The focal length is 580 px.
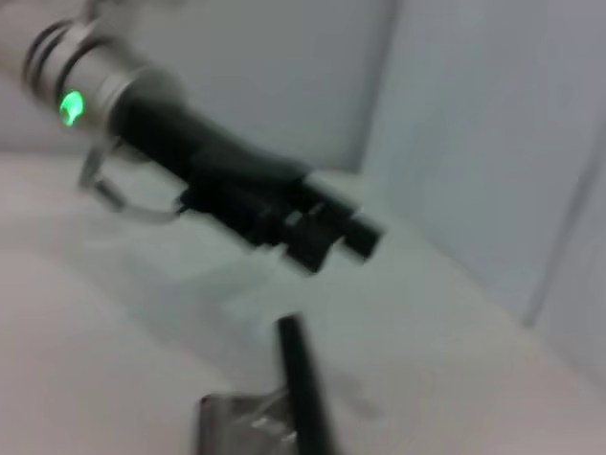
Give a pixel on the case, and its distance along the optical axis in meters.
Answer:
(247, 426), 0.363 meters

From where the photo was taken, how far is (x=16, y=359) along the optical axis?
39.0 cm

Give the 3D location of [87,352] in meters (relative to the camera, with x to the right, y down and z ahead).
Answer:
(-0.149, 0.087, 0.407)

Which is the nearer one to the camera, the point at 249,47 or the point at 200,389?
the point at 200,389

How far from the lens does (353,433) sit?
1.266 ft

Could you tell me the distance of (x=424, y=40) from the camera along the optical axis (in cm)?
70.5

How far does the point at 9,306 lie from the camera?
438mm

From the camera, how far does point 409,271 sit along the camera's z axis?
1.943 feet

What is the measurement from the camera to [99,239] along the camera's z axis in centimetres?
54.8

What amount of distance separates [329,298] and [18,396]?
0.850 ft

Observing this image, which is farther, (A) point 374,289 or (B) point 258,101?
(B) point 258,101

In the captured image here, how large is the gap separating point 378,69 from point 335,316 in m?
0.43

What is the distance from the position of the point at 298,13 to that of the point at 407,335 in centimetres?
45.9

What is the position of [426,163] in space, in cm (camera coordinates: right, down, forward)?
(14.7, -7.7, 69.1)

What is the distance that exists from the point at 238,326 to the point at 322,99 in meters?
0.44

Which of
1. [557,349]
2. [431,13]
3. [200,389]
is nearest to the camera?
[200,389]

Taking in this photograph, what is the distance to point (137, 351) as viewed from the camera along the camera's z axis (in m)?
0.42

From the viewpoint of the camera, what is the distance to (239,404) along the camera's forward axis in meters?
0.38
